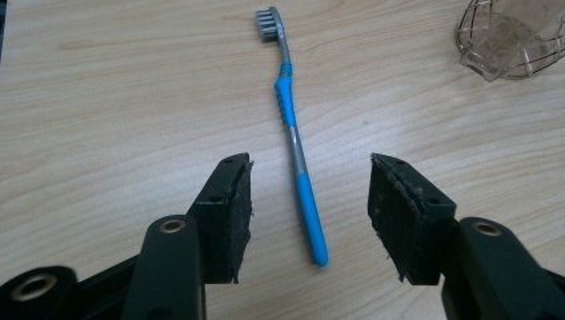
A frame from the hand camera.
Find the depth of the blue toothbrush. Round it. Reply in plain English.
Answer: I'd say 8 inches.
